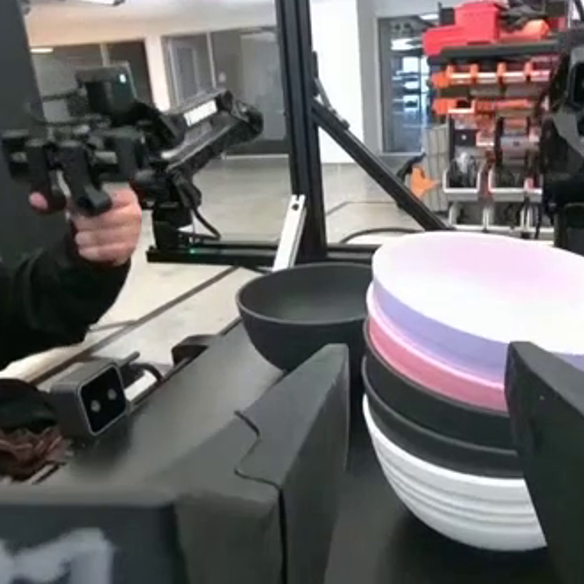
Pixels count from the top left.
> Would the black top bowl @ (x=303, y=308) remain out ahead of the end effector after it moves 89 cm forward? Return JSON.
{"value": false}
> Sideways adjustment for the lavender bowl @ (x=476, y=291), in centimetres? Return JSON. Positive means left.
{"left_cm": -5.0}
> The black top bowl @ (x=303, y=308), left or right of the fingertips, and how much, in centimetres? Return JSON. Positive means left.
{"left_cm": 7.5}
> To center the gripper on the pink bowl @ (x=448, y=381), go left or right? Return JSON.
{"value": "right"}
> What's the offset between my fingertips and the white bowl @ (x=476, y=507), per axis of my own frame, in centimetres? Return JSON. Count left and up and forward as positive.
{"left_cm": -3.7, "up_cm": -13.2, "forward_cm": 10.5}
> Which way, up or down in its own camera frame, should the end effector shift to point directly at the pink bowl @ (x=448, y=381)? Return JSON.
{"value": "down"}
> tcp to the pink bowl @ (x=448, y=381) along the approach axis, how far
Report lengths in centimetres. Return JSON.
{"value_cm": 11.5}
